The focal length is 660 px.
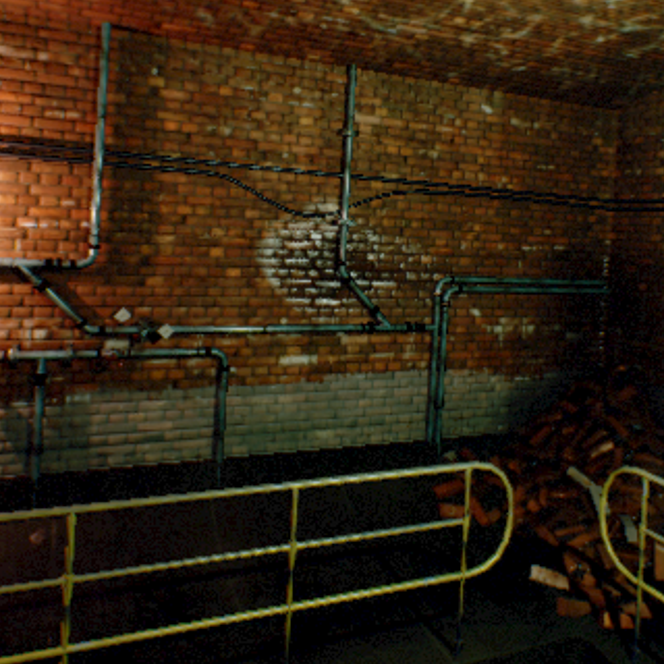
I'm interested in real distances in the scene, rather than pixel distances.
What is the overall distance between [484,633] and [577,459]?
262 centimetres

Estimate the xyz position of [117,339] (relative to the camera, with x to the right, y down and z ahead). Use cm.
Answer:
(-184, 2, 588)

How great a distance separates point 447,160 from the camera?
6.76m

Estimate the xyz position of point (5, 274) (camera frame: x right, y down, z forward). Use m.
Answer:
(-2.63, -0.50, 5.47)

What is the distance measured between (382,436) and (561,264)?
2841mm

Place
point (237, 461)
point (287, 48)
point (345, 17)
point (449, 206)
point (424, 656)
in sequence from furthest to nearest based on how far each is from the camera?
point (449, 206), point (237, 461), point (287, 48), point (345, 17), point (424, 656)

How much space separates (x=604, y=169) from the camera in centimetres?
754

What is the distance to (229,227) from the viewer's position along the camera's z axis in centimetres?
605

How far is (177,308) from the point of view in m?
6.02

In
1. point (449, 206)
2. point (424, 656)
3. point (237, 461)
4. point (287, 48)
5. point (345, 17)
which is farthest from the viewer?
point (449, 206)

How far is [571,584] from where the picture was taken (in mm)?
5902

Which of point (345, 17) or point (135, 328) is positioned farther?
point (135, 328)

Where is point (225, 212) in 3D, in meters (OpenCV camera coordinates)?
(-0.97, -1.12, 6.01)

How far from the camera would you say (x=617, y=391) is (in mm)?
7427

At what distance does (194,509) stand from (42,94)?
3.71 m

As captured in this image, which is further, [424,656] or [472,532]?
[472,532]

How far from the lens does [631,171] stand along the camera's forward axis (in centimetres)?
729

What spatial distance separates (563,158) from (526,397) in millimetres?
2753

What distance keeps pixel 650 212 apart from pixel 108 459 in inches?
238

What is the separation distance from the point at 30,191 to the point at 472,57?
413cm

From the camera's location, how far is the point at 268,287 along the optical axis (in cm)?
629

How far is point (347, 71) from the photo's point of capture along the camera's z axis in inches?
244
